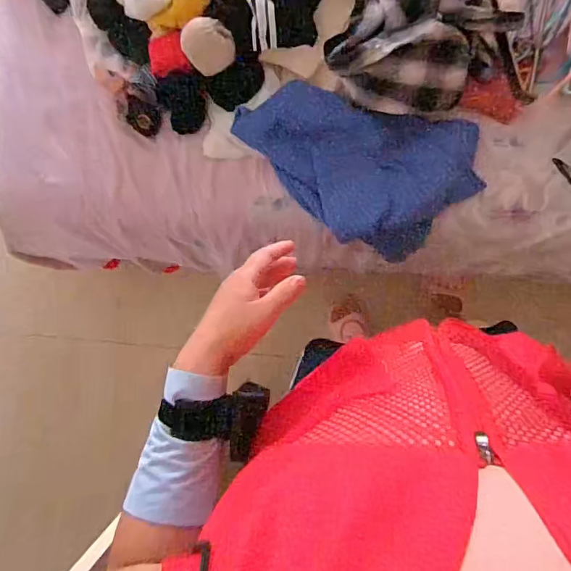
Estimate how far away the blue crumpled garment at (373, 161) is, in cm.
90.4
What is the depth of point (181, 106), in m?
0.884
